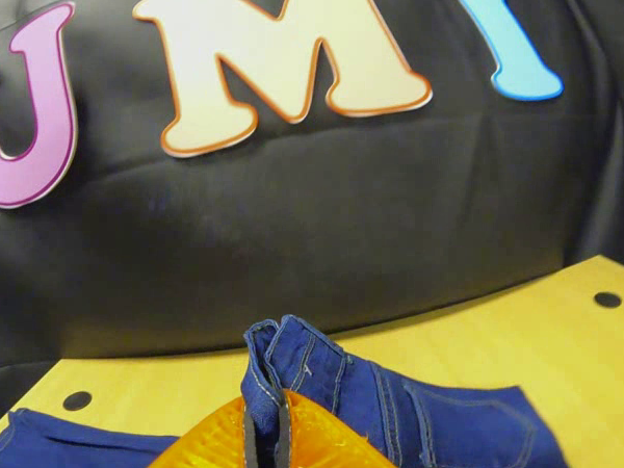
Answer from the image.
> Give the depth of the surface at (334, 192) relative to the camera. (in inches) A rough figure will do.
17in
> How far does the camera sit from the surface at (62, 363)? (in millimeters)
438mm
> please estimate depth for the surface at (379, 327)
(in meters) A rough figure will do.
0.48m
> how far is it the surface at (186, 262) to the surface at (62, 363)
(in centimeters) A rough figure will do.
36cm
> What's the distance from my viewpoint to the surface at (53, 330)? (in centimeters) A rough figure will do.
43cm
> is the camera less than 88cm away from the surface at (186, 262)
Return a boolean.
True
